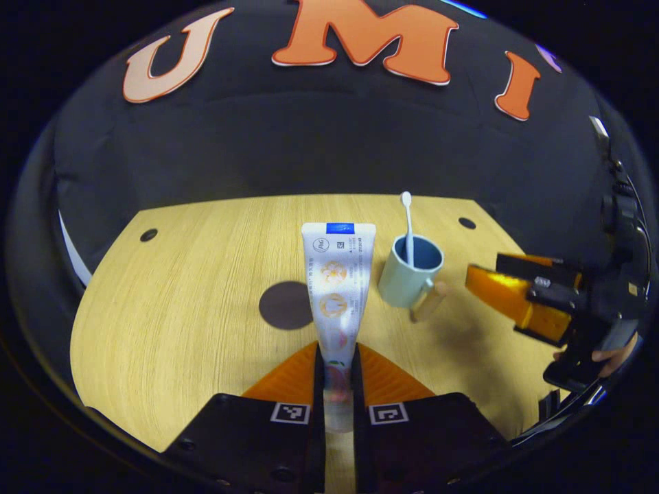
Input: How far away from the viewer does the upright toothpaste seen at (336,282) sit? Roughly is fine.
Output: 109 millimetres
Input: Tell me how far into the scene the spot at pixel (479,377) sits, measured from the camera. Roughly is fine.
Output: 233 millimetres
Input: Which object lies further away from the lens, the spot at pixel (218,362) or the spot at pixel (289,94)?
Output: the spot at pixel (289,94)
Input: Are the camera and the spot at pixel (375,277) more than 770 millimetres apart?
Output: no
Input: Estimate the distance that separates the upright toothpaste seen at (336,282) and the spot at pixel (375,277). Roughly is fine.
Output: 322 millimetres
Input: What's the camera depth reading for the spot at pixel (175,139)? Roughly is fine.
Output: 381 millimetres
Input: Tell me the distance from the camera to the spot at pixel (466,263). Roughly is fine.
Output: 455 millimetres
